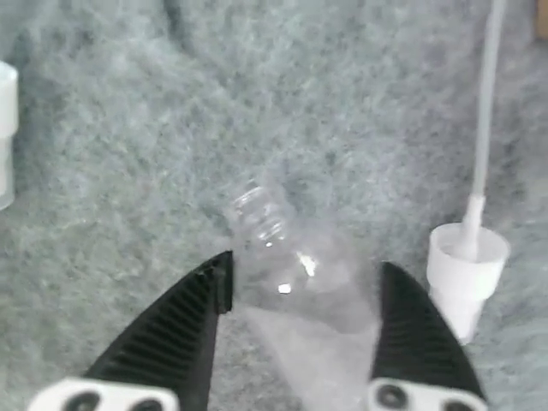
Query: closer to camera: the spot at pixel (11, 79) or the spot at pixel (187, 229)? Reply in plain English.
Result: Looks like the spot at pixel (11, 79).
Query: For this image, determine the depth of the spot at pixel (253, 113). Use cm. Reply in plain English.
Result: It's 12.3 cm away.
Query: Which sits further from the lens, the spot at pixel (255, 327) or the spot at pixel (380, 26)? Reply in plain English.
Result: The spot at pixel (255, 327) is the more distant one.
